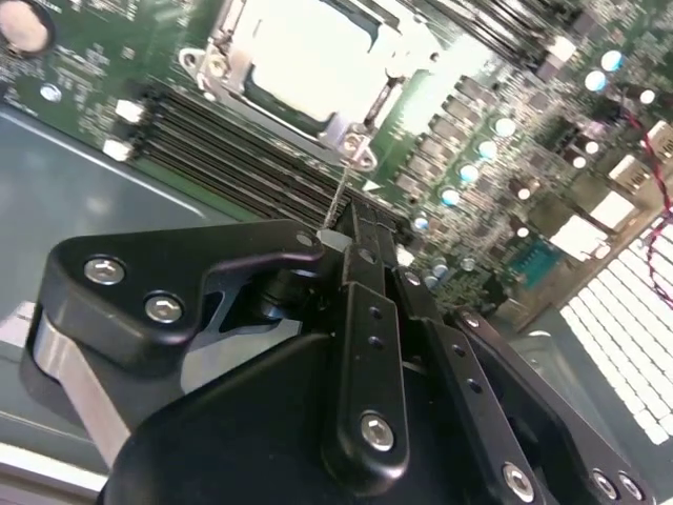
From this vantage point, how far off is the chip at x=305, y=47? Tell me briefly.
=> That's 17.6 cm.
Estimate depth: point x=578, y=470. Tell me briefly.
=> It's roughly 7.8 cm from the lens.
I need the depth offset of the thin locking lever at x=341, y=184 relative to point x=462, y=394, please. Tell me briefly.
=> It's 13.5 cm farther away.
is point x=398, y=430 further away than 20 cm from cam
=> no
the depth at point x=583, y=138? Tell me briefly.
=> Its depth is about 19.4 cm.
